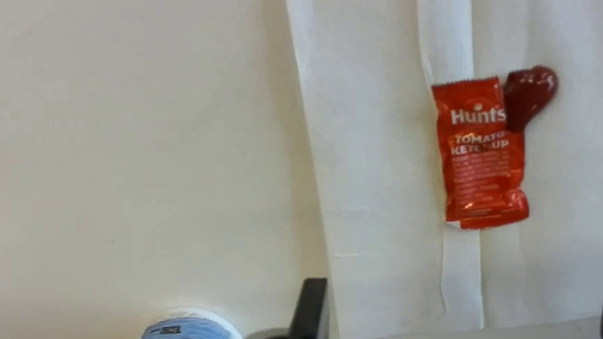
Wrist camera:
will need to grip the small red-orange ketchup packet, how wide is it ~0.04 m
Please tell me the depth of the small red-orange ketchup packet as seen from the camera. ~0.23 m
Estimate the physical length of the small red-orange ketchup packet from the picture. ~0.07 m
